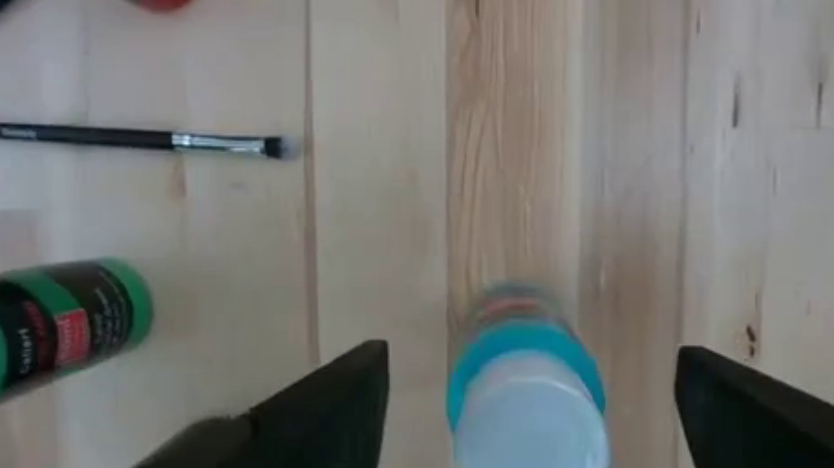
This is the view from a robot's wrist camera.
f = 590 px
With the green bottle at (22, 337) as the reference, the white cap at (523, 419) lies to the right in the picture.
Toward the green bottle at (22, 337), the white cap at (523, 419) must move in the image in this vertical direction: up.
